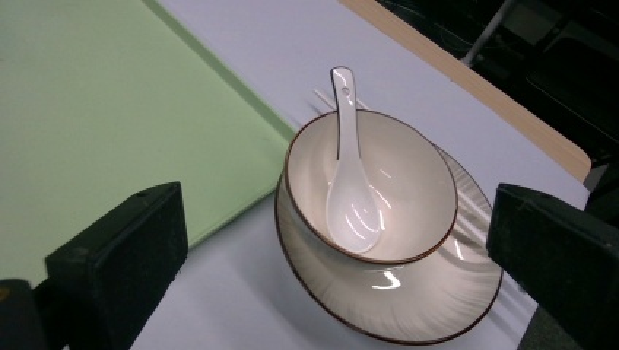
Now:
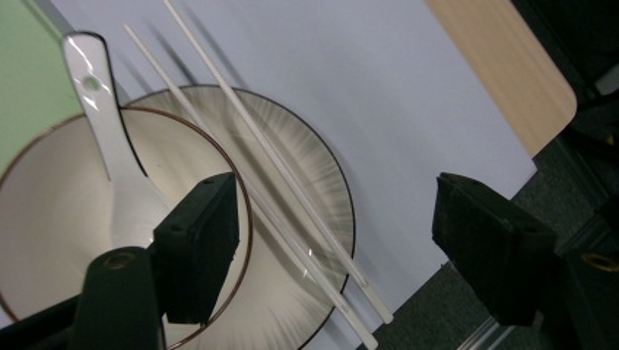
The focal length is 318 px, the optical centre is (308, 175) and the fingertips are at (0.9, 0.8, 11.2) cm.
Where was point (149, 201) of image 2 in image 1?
[355, 176]
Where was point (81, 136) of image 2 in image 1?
[329, 125]
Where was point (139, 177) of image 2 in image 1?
[356, 156]
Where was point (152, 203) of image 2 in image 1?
[356, 178]
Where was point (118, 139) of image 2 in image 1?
[353, 127]
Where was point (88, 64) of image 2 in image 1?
[344, 81]
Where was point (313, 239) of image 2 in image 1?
[459, 233]
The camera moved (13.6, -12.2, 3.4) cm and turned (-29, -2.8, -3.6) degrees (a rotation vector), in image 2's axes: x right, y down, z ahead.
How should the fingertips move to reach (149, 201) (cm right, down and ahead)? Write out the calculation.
Match in image 1: (355, 176)
Lens distortion: small
With the camera's turn undone = (355, 176) rotated by (29, 2.8, 3.6) degrees = (385, 4)
Shift in x = 385 - 149 = 236 px
Pixels from centre = 385 - 308 = 77 px
Depth = (focal length * move right - pixels from centre * move ahead) / shift = (318 * 13.6 - 77 * 3.4) / 236 = (4324.8 - 261.8) / 236 = 4063 / 236 = 17.2 cm
Right of the camera = (x - centre x) * depth / focal length = (149 - 308) * 17.2 / 318 = -8.6 cm
Down from the camera = (y - centre y) * depth / focal length = (201 - 175) * 17.2 / 318 = 1.4 cm
From the fingertips = (right, down, depth) - fingertips = (-8.6, 1.4, 17.2) - (0.9, 0.8, 11.2) = (-9.5, 0.6, 6.0) cm
Would closing now pinch that exact spot? no
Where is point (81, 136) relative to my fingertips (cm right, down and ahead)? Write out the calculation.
Match in image 1: (329, 125)
Lens distortion: small
With the camera's turn undone = (329, 125) rotated by (29, 2.8, 3.6) degrees = (362, -71)
Shift in x = 362 - 81 = 281 px
Pixels from centre = 362 - 308 = 54 px
Depth = (focal length * move right - pixels from centre * move ahead) / shift = (318 * 13.6 - 54 * 3.4) / 281 = (4324.8 - 183.6) / 281 = 4141.2 / 281 = 14.7 cm
Right of the camera = (x - centre x) * depth / focal length = (81 - 308) * 14.7 / 318 = -10.5 cm
Down from the camera = (y - centre y) * depth / focal length = (136 - 175) * 14.7 / 318 = -1.8 cm
From the fingertips = (right, down, depth) - fingertips = (-10.5, -1.8, 14.7) - (0.9, 0.8, 11.2) = (-11.4, -2.6, 3.5) cm
Would closing now pinch that exact spot? no
